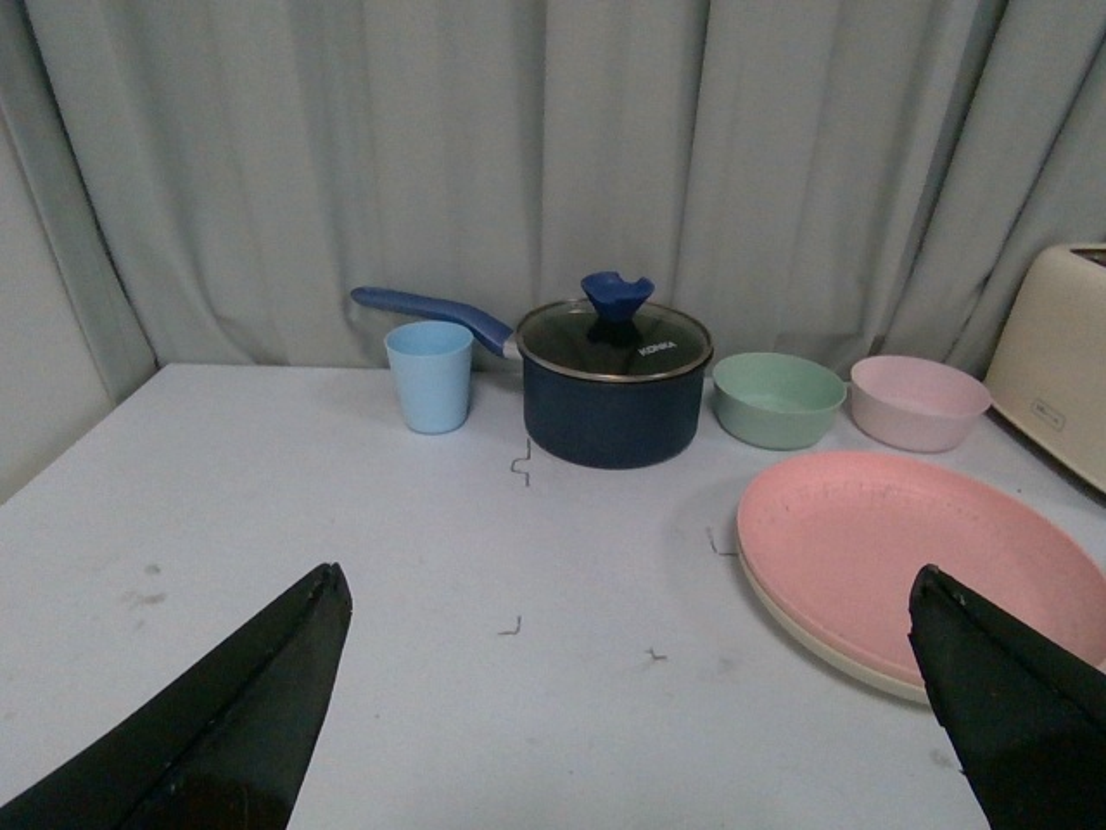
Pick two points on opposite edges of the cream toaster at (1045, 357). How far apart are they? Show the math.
True span ≈ 17.7 cm
Endpoints: (1045, 251), (1045, 448)
Span in pixels = 448 - 251 = 197 px
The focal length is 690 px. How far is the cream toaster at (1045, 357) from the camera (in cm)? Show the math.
Depth = focal length * true span / span in pixels = 690 * 17.7 / 197 = 62.0 cm
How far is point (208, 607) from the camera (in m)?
0.44
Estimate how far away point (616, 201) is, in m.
0.61
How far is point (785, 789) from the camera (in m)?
0.34
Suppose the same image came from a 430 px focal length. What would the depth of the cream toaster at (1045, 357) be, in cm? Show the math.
Depth = focal length * true span / span in pixels = 430 * 17.7 / 197 = 38.6 cm
